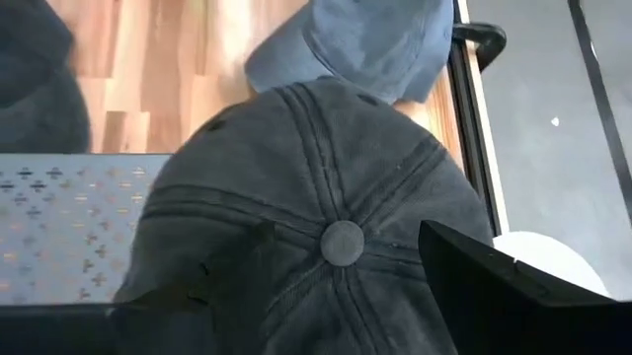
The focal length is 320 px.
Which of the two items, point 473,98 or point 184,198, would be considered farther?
point 473,98

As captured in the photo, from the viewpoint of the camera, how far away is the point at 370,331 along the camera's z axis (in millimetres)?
99

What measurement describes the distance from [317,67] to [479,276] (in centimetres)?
31.3

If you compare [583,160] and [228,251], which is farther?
[583,160]

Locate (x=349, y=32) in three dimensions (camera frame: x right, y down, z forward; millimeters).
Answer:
(30, -155, 336)

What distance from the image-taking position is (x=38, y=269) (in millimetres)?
171

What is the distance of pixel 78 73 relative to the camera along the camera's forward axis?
343 millimetres

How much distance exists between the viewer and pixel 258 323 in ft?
0.280

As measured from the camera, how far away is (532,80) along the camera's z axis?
1.539 meters

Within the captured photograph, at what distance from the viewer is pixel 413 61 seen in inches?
13.57

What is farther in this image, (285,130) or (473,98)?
(473,98)

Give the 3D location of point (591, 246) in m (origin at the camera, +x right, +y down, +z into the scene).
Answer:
(1.167, 0.295, 1.364)

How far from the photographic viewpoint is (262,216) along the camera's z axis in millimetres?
104

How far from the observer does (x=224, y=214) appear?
0.103 metres

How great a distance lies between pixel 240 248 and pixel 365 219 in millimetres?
45

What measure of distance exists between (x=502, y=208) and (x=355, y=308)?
0.314 metres

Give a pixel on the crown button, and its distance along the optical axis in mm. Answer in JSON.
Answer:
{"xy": [343, 242], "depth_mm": 104}

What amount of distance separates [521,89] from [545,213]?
0.600m
